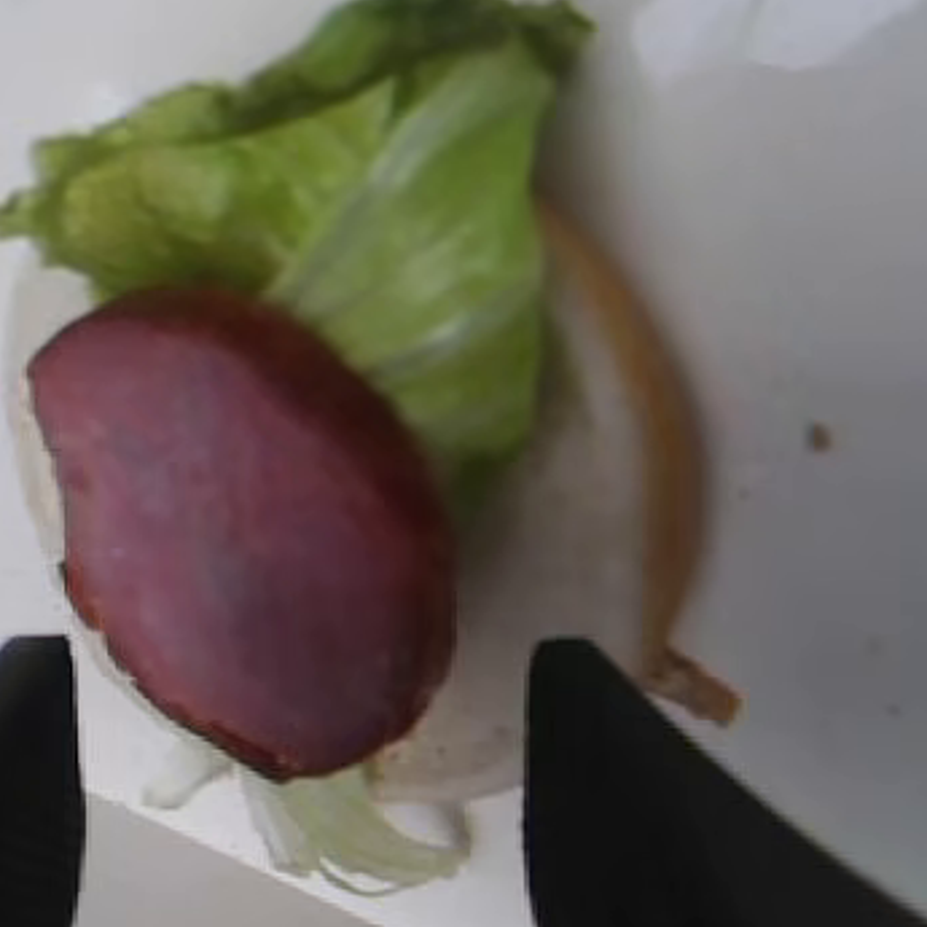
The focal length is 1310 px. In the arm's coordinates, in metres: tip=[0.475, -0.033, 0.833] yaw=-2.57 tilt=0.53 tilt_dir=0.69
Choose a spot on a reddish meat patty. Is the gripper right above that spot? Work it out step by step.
Reddish meat patty: at (259, 541)
Spot straight below the gripper: (382, 648)
Error right in the picture ≈ -0.013 m
Error up in the picture ≈ 0.009 m
Picture right, in the arm's axes = (cos(yaw), sin(yaw)) = (cos(-2.57), sin(-2.57)) = (-0.841, -0.541)
Picture up, in the arm's axes = (-sin(yaw), cos(yaw)) = (0.541, -0.841)
Move = error right × picture right + error up × picture up = -0.013 × (-0.841, -0.541) + 0.009 × (0.541, -0.841) = (0.016, -0.001) m
Target = tip + move = (0.475, -0.033) + (0.016, -0.001) = (0.491, -0.034) m
Length of the move = √(0.016² + (-0.001)²) = 0.016 m
Lined up (within 0.02 m)? 0.016 < 0.02, so yes
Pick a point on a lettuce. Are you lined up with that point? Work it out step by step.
Lettuce: at (347, 184)
Spot straight below the gripper: (382, 648)
Error right in the picture ≈ -0.010 m
Error up in the picture ≈ 0.044 m
Picture right, in the arm's axes = (cos(yaw), sin(yaw)) = (cos(-2.57), sin(-2.57)) = (-0.841, -0.541)
Picture up, in the arm's axes = (-sin(yaw), cos(yaw)) = (0.541, -0.841)
Move = error right × picture right + error up × picture up = -0.010 × (-0.841, -0.541) + 0.044 × (0.541, -0.841) = (0.032, -0.032) m
Target = tip + move = (0.475, -0.033) + (0.032, -0.032) = (0.507, -0.065) m
Length of the move = √(0.032² + (-0.032)²) = 0.045 m
Lined up (within 0.02 m)? 0.045 ≥ 0.02, so no
